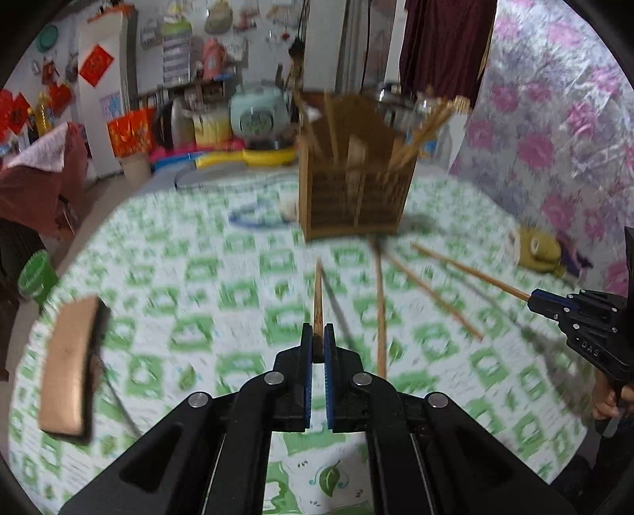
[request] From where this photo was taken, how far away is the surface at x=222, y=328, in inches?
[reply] 8.4 inches.
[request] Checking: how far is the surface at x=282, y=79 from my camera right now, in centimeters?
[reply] Maybe 175.5 centimeters.
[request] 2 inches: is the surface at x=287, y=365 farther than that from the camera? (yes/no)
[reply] Yes
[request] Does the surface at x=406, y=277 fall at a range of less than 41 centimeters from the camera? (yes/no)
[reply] Yes
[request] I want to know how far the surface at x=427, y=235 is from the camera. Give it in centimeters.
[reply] Somewhere near 36.4 centimeters.
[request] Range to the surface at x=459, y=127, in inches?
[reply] Roughly 26.7 inches.
